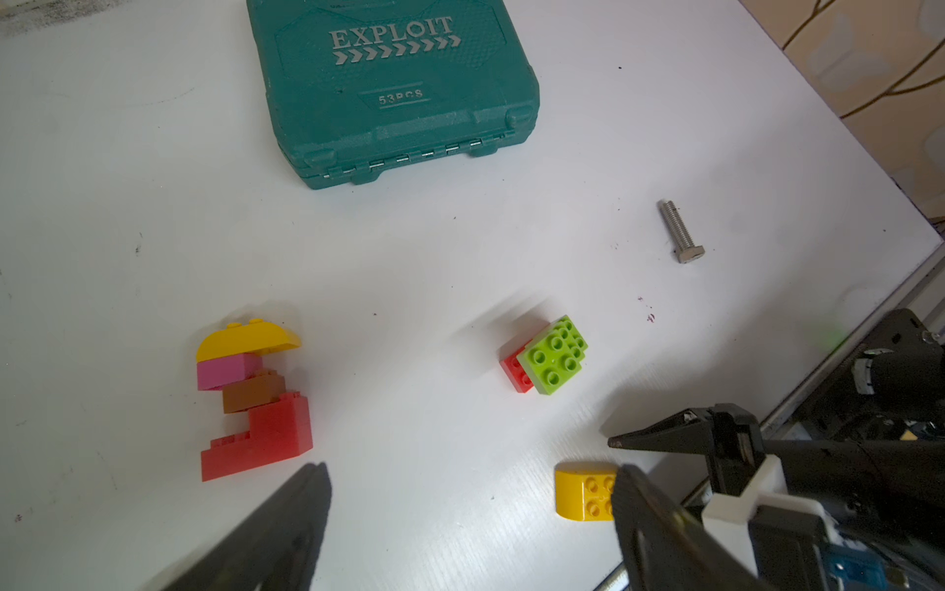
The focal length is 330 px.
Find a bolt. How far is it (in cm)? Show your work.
Pixel: (677, 230)
Edges: (663, 199), (693, 259)
Size in pixels = sqrt((693 - 663)**2 + (259 - 199)**2) = 67 px
Real size ~ 6.8 cm
Depth = focal length * real size / size in pixels = 330 * 6.8 / 67 = 33.5 cm
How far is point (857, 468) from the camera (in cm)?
20.7
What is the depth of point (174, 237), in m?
0.288
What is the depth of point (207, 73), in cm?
33.0
